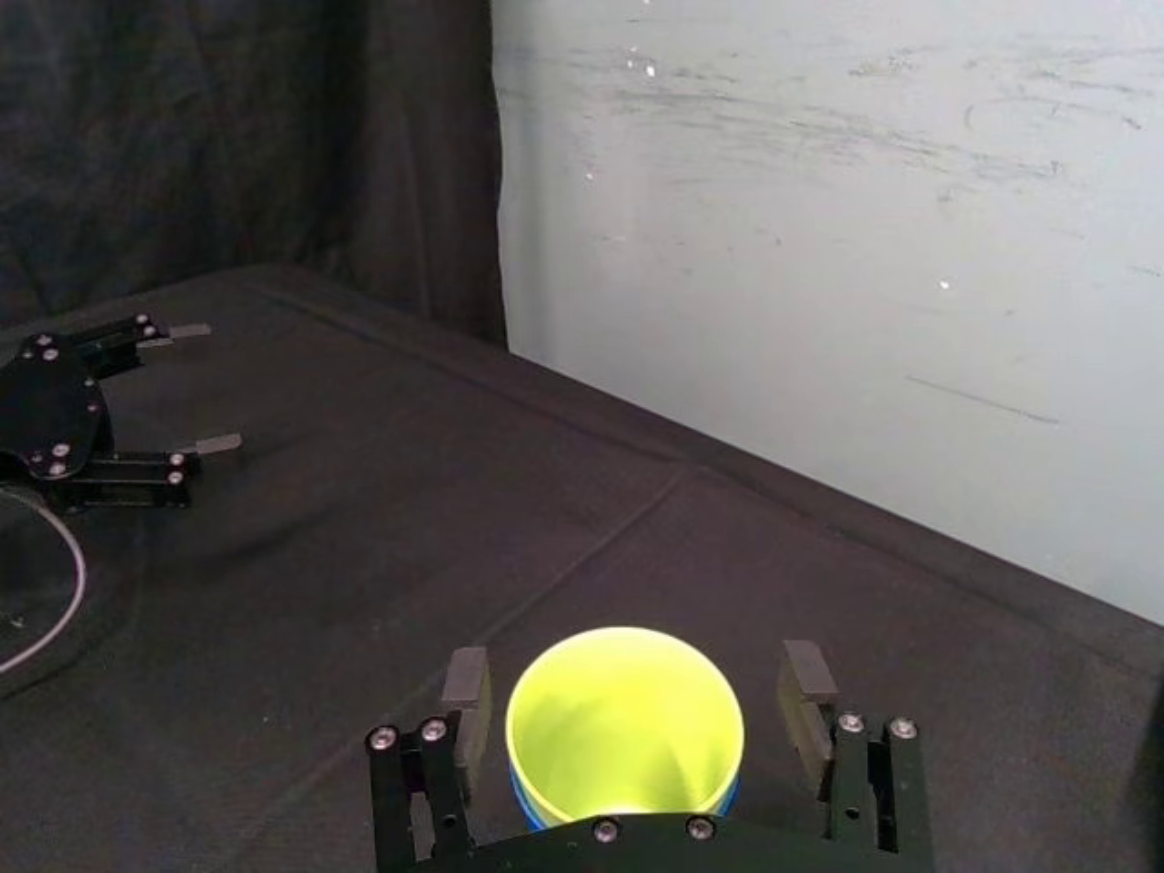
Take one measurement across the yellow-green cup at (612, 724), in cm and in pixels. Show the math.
Physical size ≈ 6.3 cm
Edges: (505, 733), (741, 714)
Apparent size = √((741 − 505)² + (733 − 714)²) = 237 px
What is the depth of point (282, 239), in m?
0.763
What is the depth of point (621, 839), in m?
0.116
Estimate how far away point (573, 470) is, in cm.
44.7
